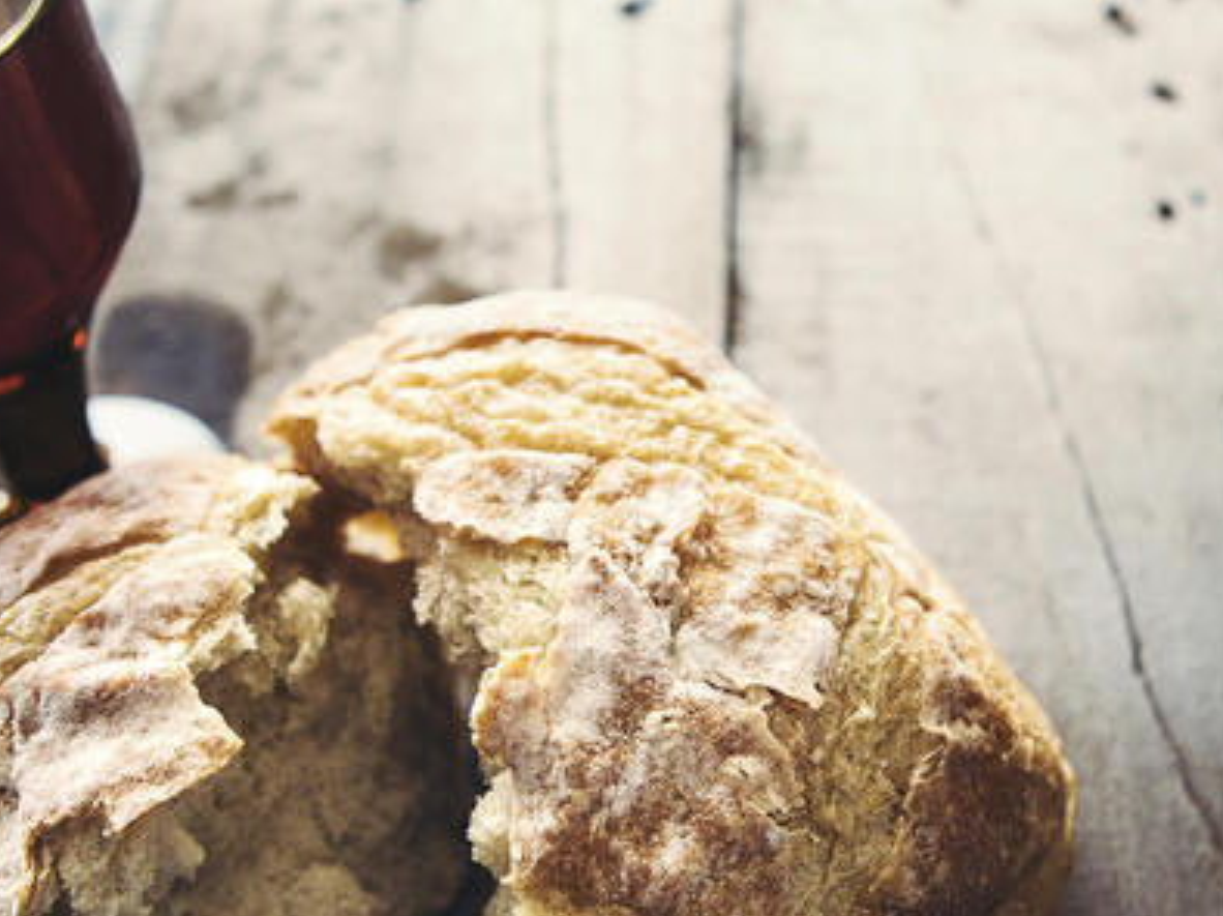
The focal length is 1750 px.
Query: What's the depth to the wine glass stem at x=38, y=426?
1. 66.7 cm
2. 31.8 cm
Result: 2.
